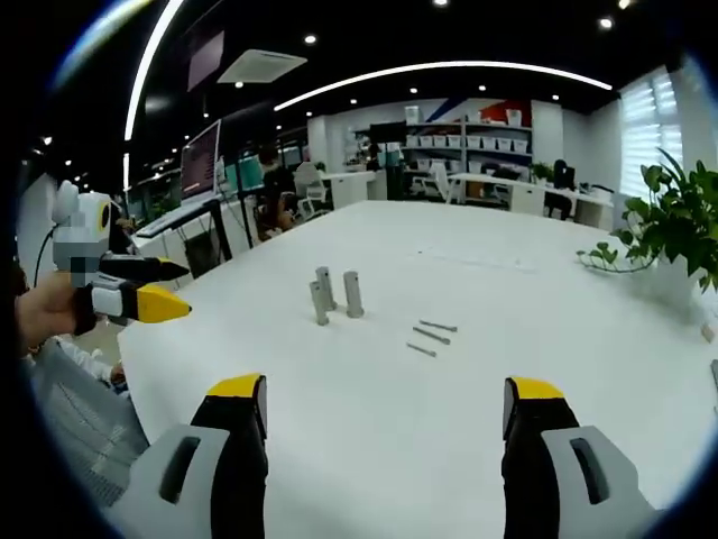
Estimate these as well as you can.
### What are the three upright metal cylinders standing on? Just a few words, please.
On the white table

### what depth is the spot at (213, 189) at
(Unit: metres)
about 0.54 meters

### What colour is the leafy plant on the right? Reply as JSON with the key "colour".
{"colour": "green"}

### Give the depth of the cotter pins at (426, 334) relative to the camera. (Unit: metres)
about 0.29 meters

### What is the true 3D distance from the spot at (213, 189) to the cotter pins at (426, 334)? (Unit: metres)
about 0.67 meters

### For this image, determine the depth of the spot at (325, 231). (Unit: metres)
about 0.72 meters

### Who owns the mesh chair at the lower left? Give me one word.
Unknown

